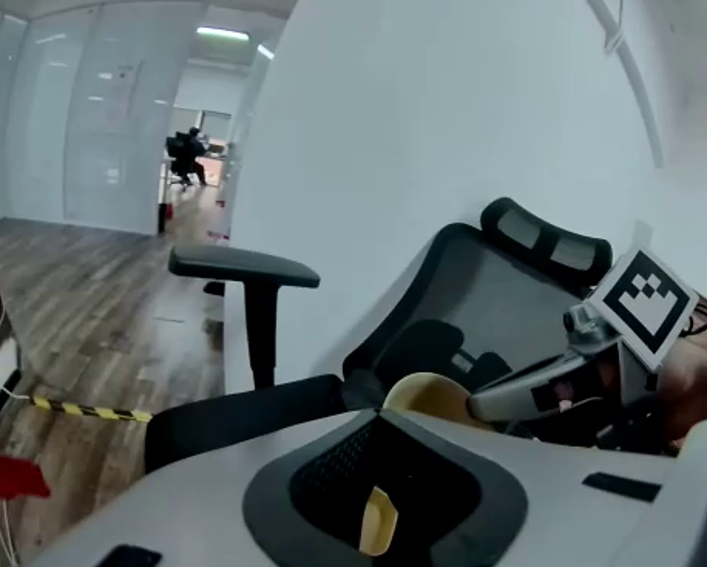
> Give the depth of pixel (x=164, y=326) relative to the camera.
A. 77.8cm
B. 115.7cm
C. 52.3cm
B
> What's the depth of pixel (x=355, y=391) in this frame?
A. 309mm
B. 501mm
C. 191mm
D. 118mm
B
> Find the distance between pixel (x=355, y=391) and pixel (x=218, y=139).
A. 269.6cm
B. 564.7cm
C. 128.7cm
B
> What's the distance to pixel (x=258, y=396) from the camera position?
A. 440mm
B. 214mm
A
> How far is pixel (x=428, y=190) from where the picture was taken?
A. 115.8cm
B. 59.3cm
B
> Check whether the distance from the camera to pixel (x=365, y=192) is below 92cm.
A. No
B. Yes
B
